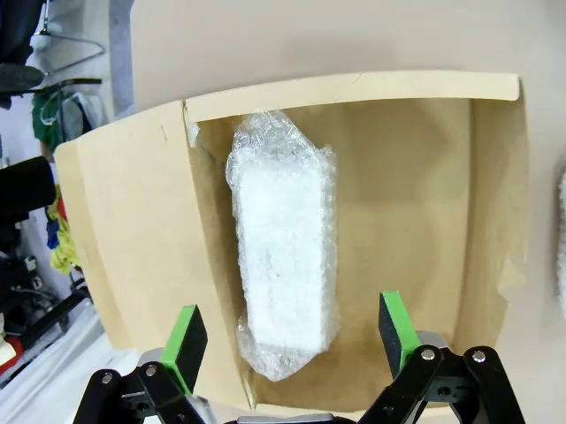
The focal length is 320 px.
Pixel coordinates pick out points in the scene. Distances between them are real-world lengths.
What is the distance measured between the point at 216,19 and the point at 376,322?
300 mm

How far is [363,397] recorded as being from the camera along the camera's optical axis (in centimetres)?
22.6

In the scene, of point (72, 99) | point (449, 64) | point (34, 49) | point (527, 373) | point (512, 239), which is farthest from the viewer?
point (34, 49)

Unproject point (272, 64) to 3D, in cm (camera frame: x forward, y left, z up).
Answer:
(22.9, 1.0, 11.9)

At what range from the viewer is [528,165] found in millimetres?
136

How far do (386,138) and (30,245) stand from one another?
2.333 metres

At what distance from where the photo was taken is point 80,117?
1.115 m

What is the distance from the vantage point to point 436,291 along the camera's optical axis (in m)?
0.257

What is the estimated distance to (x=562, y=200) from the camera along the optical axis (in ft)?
0.640

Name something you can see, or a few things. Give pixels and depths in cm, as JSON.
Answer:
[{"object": "box", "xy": [354, 84], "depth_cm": 13.9}, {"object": "wrapped clock", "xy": [283, 256], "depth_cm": 19.0}]

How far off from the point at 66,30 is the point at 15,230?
1.394 m

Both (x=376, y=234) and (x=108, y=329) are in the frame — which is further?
(x=108, y=329)

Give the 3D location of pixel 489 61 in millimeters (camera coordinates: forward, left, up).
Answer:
(190, -155, 119)

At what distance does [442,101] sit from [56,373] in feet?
5.417

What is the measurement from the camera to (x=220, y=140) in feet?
0.625

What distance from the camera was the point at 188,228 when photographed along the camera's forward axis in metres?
0.193

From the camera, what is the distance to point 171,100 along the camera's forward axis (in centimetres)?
25.5

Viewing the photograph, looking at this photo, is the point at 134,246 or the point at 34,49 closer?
the point at 134,246
